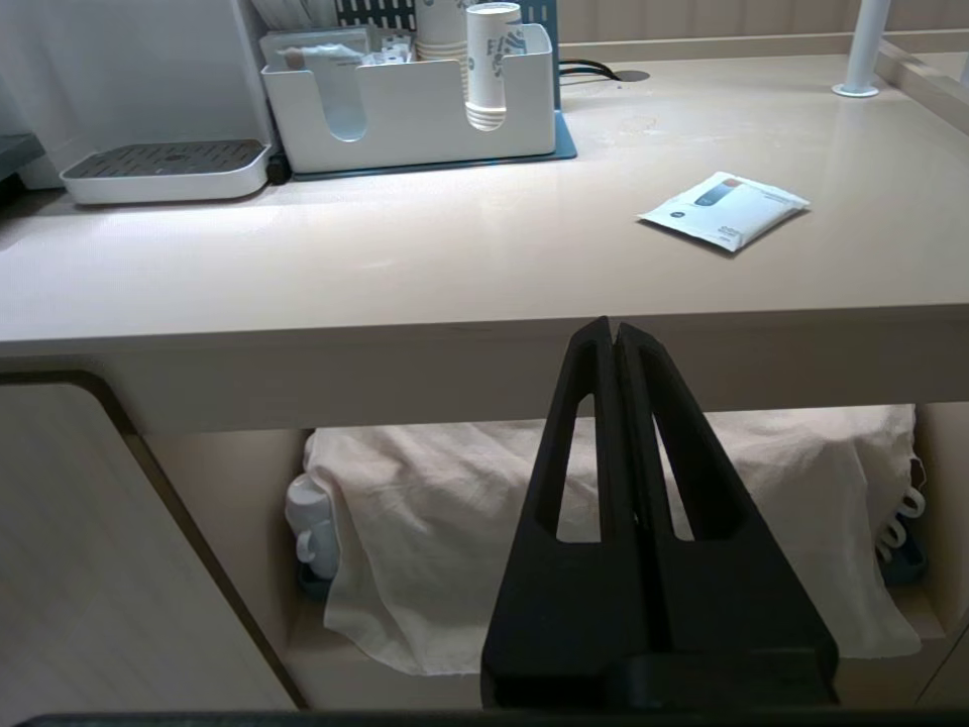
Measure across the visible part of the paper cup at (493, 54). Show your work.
Physical size ≈ 5.5 cm
Edge pixels: (467, 55), (523, 54)
Apparent size = √((523 − 467)² + (55 − 54)²) = 56 px
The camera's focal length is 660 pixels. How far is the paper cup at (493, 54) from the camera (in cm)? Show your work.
Distance from the camera = focal length × physical size / apparent size = 660 × 5.5 / 56 = 64.8 cm
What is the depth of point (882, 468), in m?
0.75
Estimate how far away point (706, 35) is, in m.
0.99
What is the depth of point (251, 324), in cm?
47.0
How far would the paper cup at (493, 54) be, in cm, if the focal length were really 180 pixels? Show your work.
Distance from the camera = focal length × physical size / apparent size = 180 × 5.5 / 56 = 17.7 cm
